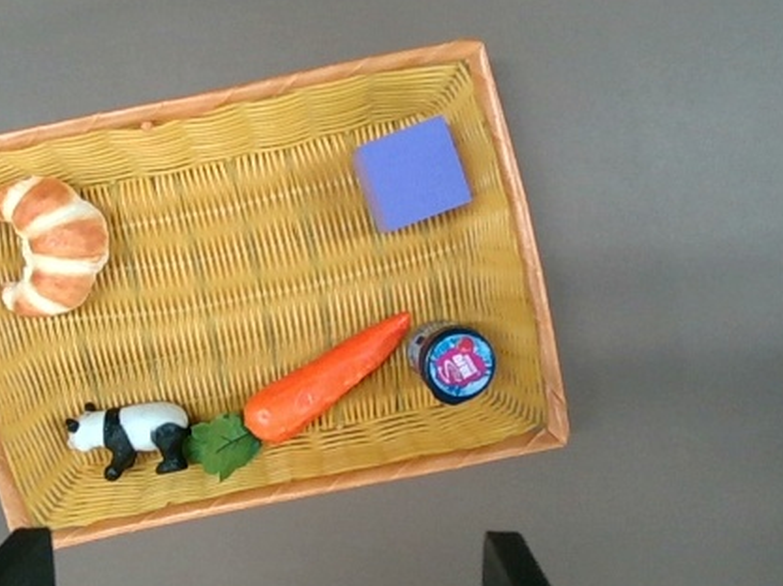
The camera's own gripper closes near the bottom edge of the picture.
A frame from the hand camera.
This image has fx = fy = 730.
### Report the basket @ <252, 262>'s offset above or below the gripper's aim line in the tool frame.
Up 5.6 cm.

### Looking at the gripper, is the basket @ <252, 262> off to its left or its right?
Left.

